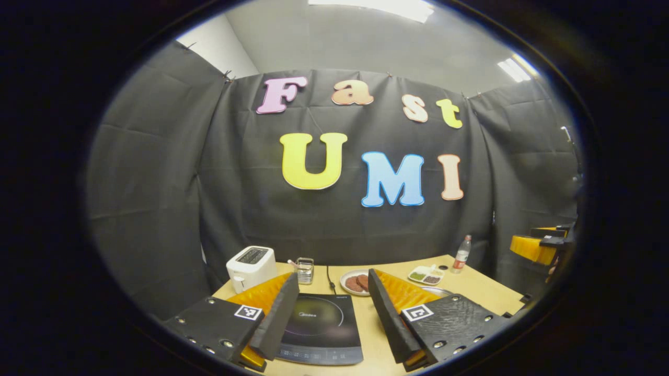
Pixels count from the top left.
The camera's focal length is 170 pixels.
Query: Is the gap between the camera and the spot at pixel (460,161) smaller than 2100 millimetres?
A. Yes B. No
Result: A. Yes
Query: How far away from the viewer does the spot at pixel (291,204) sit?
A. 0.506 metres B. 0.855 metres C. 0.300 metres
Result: B. 0.855 metres
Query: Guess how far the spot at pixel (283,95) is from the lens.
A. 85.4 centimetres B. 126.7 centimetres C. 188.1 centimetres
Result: A. 85.4 centimetres
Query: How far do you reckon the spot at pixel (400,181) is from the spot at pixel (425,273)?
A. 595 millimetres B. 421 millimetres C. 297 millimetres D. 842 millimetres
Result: A. 595 millimetres
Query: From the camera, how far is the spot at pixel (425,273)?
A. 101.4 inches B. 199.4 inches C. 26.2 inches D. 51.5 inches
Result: C. 26.2 inches
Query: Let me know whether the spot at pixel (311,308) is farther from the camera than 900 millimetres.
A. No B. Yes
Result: A. No
